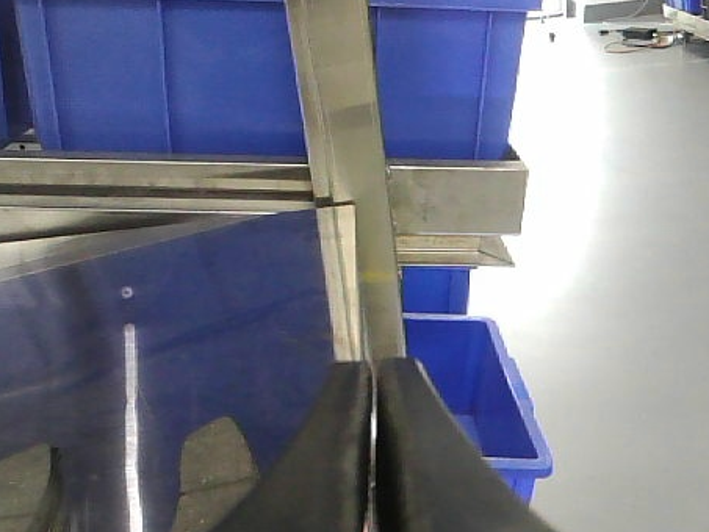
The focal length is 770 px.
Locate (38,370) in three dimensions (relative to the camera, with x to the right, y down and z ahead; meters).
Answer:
(-0.188, 0.062, 0.471)

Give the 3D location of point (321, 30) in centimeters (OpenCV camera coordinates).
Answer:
(-2.6, -18.6, 60.2)

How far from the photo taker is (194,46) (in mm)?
696

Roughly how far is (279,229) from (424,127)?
21.0cm

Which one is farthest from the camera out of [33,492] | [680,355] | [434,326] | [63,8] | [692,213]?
[692,213]

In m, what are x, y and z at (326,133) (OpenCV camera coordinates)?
(-0.023, -0.111, 0.643)

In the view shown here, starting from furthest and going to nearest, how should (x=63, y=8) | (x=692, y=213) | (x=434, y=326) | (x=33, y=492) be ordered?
(x=692, y=213) > (x=434, y=326) > (x=63, y=8) > (x=33, y=492)

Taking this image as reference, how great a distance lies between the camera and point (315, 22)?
599mm

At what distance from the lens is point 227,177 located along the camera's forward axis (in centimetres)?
70.4

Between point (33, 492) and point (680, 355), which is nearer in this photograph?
point (33, 492)

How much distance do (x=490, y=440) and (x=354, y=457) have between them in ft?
4.32

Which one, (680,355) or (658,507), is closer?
(658,507)

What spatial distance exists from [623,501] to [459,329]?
1.676 ft

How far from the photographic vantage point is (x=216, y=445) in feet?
1.25

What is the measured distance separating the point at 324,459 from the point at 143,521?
283 mm

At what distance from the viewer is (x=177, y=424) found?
40.7 cm

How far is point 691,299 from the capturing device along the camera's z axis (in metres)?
2.42

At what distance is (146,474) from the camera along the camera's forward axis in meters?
0.38

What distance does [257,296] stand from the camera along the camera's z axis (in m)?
0.53

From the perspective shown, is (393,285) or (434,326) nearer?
(393,285)

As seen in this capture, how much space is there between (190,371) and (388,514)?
37.4cm

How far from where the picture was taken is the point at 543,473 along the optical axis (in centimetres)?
106.3

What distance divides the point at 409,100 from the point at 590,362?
5.306 ft
